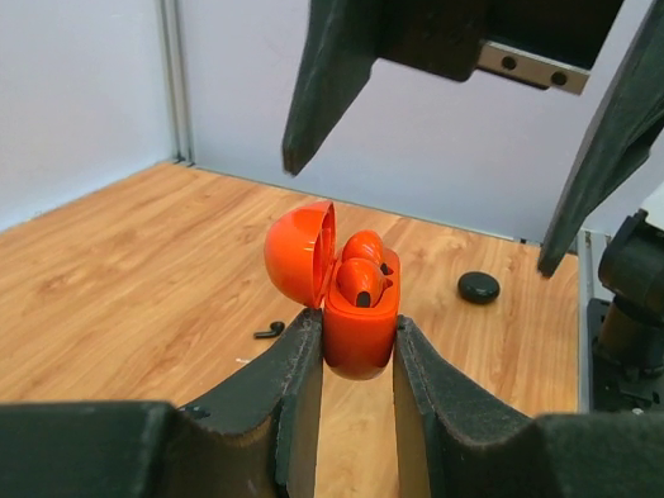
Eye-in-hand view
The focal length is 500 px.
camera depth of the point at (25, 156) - 701 millimeters
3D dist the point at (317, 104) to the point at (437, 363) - 95 millimeters
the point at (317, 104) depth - 159 millimeters
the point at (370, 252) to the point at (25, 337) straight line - 462 millimeters
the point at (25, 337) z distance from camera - 484 millimeters
